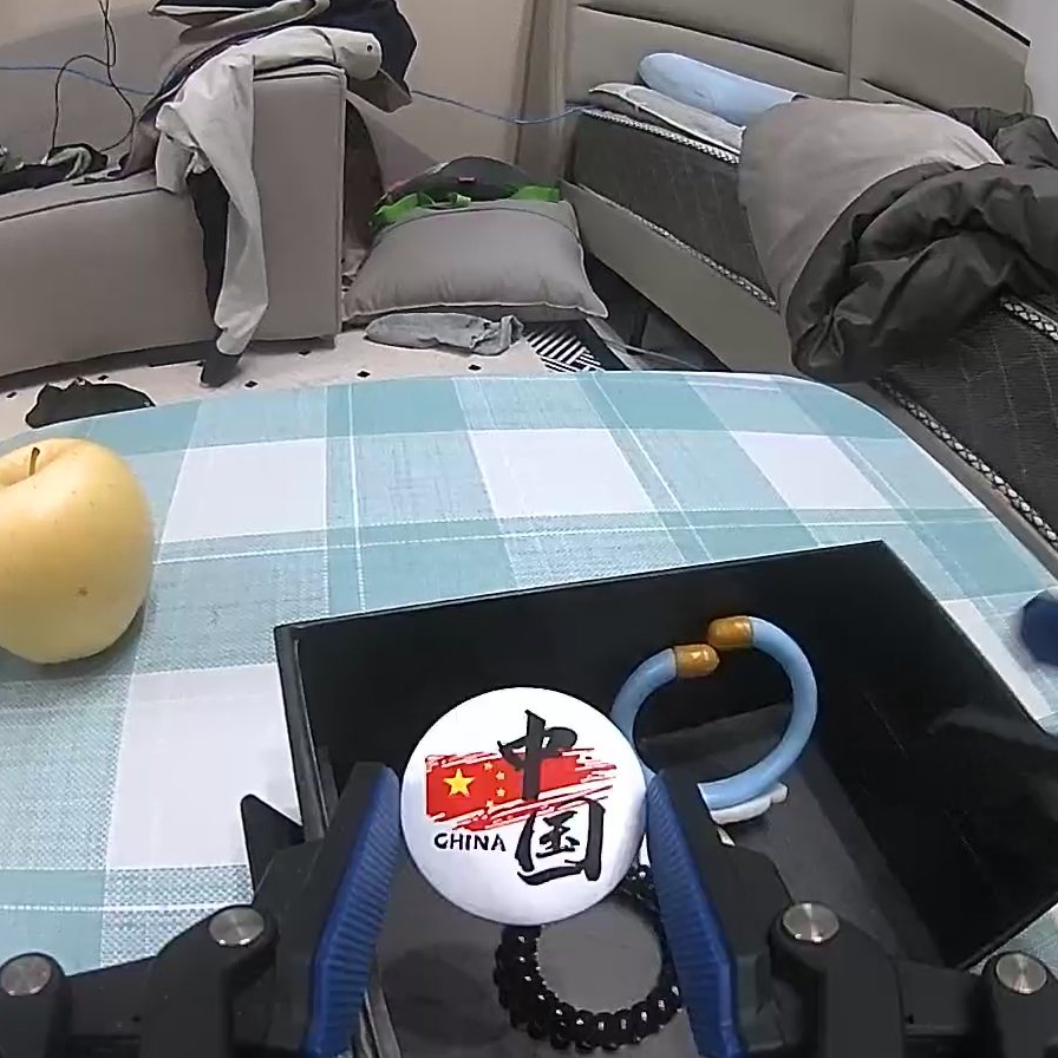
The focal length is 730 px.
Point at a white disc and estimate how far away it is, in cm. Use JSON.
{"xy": [521, 794], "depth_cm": 12.1}
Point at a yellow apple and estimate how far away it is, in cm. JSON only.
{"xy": [49, 533], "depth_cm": 18.4}
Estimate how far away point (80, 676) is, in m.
0.221
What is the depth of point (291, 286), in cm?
110.5
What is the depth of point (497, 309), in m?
1.270
